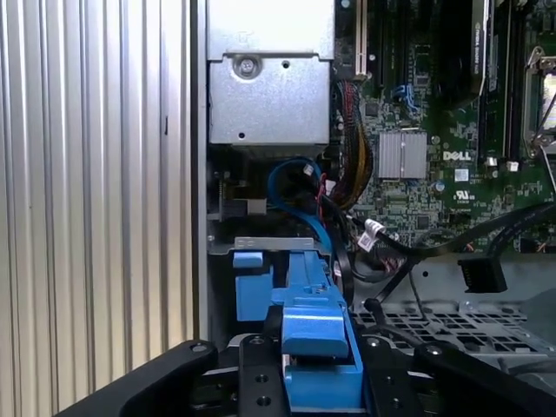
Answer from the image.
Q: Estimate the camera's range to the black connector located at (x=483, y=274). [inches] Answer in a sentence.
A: The z-distance from the camera to the black connector located at (x=483, y=274) is 5.4 in.
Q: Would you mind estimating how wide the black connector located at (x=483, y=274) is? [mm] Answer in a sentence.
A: From the image, the width of the black connector located at (x=483, y=274) is estimated at 14 mm.
